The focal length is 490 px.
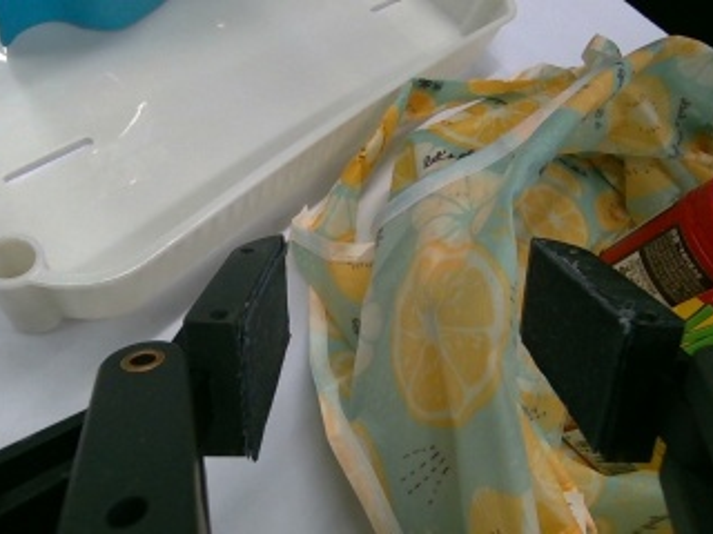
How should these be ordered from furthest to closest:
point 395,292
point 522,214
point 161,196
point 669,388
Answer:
1. point 522,214
2. point 161,196
3. point 395,292
4. point 669,388

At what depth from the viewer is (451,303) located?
131 mm

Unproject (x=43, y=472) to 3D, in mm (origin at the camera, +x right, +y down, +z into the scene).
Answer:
(-43, 28, 66)

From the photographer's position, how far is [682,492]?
0.201ft

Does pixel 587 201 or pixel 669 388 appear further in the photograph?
pixel 587 201

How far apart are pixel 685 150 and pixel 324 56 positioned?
0.683 feet

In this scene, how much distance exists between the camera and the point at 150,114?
0.21 m

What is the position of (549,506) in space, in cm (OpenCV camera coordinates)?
(4.9, 6.1, 12.2)

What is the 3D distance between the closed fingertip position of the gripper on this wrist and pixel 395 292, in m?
0.04

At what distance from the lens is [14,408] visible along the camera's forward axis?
146 mm

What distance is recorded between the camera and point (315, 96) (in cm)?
25.3

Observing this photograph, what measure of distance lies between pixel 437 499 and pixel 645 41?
46.4 cm

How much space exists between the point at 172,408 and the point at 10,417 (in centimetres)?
11.7

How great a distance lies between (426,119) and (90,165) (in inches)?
5.79

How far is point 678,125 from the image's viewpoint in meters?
0.26

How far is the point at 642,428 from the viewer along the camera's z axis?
72 millimetres

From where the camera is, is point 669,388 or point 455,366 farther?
point 455,366

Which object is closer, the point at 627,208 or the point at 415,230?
the point at 415,230

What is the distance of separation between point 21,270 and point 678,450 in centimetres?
15.6

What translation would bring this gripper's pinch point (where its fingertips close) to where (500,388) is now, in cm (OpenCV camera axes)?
(2.3, 2.7, 0.2)

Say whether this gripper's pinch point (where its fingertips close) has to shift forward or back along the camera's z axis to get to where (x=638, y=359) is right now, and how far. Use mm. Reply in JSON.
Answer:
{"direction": "back", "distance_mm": 43}

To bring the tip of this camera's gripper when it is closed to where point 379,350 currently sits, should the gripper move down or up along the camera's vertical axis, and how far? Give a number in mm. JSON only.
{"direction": "down", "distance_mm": 24}

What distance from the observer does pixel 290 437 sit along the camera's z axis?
0.17 meters

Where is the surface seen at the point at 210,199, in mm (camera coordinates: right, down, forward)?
(-61, -28, 202)

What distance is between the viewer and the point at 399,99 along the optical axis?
0.22 meters

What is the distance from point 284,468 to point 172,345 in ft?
0.34

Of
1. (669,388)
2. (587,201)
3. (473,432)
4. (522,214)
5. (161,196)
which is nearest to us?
(669,388)
